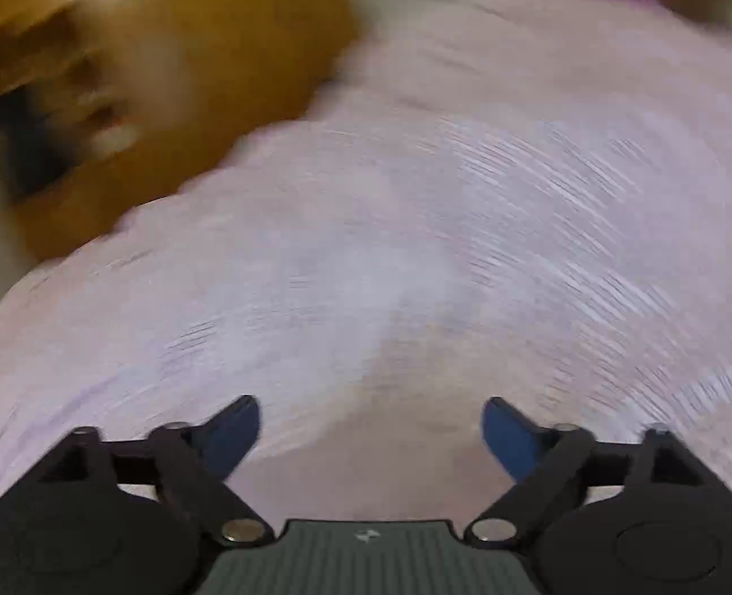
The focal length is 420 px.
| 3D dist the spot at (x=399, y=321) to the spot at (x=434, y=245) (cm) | 10.3 |
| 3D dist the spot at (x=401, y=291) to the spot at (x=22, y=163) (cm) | 369.9 |
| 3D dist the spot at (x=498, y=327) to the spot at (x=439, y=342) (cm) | 4.6 |
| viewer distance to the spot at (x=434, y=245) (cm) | 40.4 |
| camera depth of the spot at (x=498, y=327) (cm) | 30.2 |
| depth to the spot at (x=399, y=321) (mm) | 337 |
